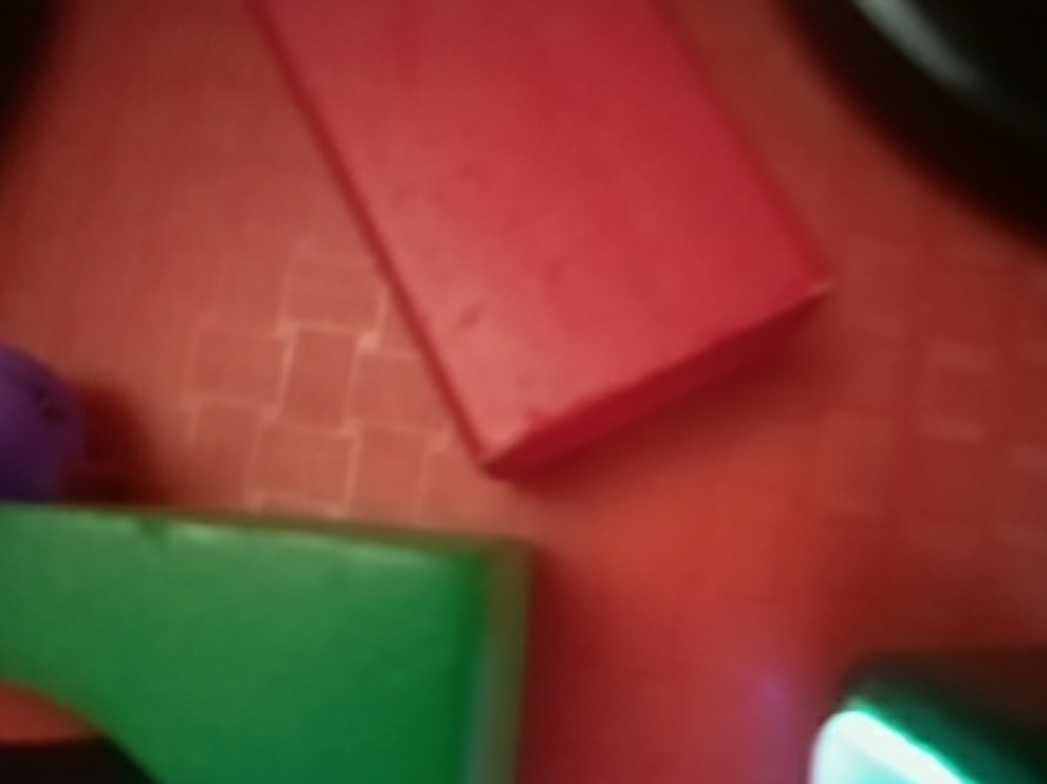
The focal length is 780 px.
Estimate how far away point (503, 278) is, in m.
0.056
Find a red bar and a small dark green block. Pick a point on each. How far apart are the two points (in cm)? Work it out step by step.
Red bar: at (522, 160), depth ≈ 5.6 cm
Small dark green block: at (311, 700), depth ≈ 4.1 cm
Offset in the image plane ≈ 3.7 cm
Depth offset = 5.6 − 4.1 = 1.5 cm
Total distance = √(offset in the image plane² + depth offset²) = √(3.7² + 1.5²) = 4.0 cm
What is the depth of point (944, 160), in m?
0.068
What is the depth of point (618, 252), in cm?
5.5
